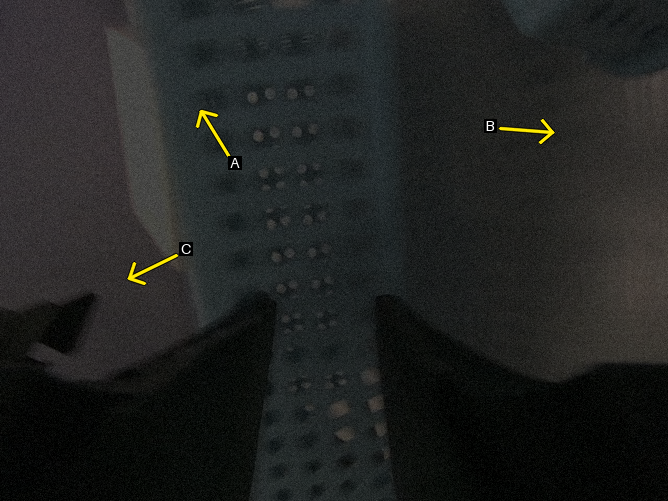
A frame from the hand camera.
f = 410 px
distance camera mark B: About 7.9 inches.
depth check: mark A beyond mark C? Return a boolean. False
